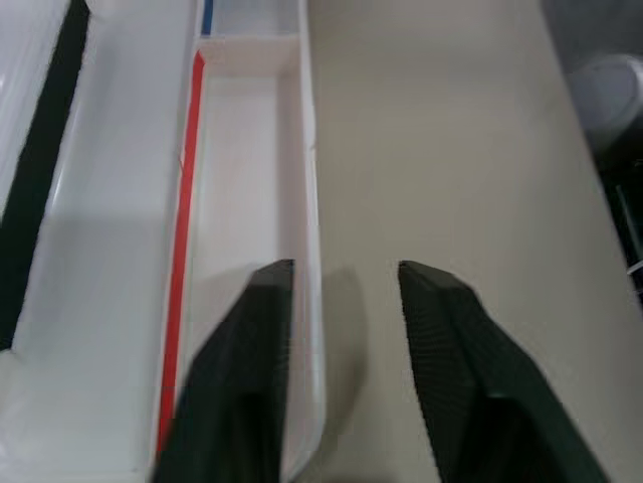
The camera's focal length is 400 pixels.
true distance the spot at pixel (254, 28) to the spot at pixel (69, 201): 95 mm.
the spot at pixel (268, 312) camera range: 74 mm.
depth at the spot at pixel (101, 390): 100 mm.
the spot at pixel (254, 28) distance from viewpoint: 155 mm.
